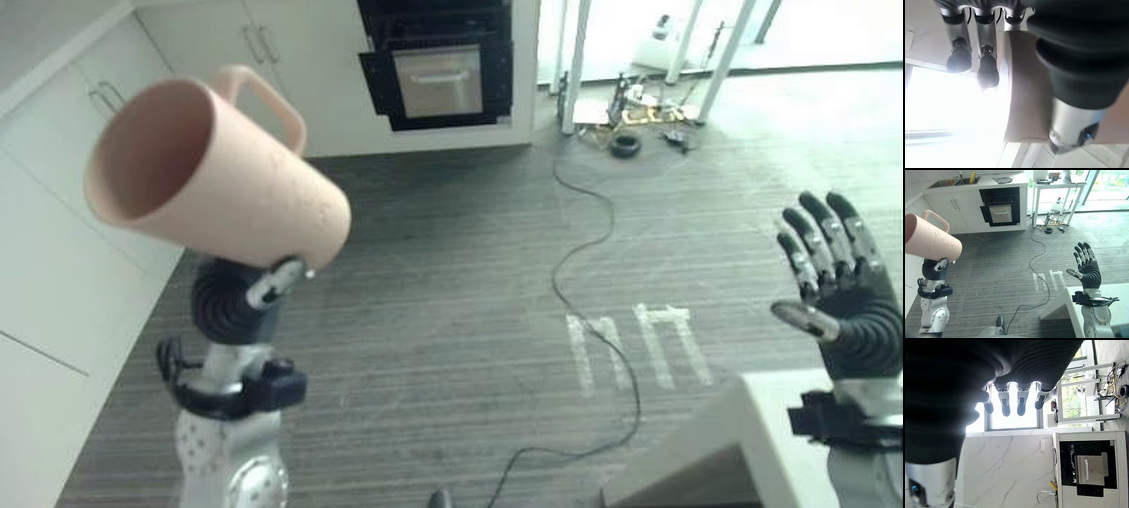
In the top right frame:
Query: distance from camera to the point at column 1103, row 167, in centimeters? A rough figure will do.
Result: 133 cm
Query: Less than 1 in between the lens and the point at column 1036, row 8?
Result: no
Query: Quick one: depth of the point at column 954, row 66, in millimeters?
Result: 113 mm
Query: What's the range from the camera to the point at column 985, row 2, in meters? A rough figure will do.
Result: 0.08 m
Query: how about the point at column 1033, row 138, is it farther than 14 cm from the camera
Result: no
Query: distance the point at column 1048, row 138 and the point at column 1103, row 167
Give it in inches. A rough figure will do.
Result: 63 in
